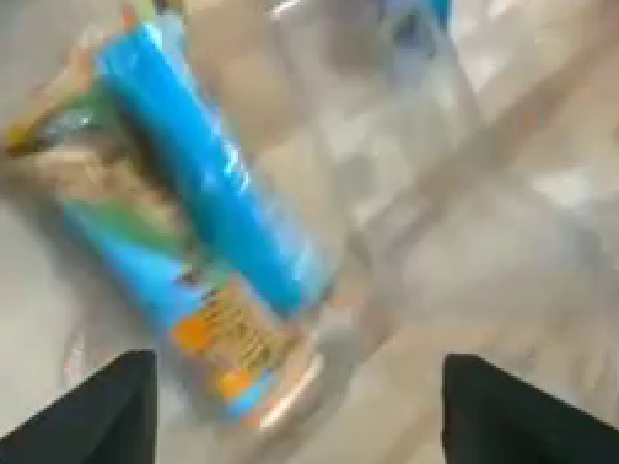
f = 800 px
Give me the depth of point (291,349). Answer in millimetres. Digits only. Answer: 272
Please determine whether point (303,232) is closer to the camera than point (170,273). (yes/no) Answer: No.
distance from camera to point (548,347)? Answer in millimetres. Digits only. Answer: 369
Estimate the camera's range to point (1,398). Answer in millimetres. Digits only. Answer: 232
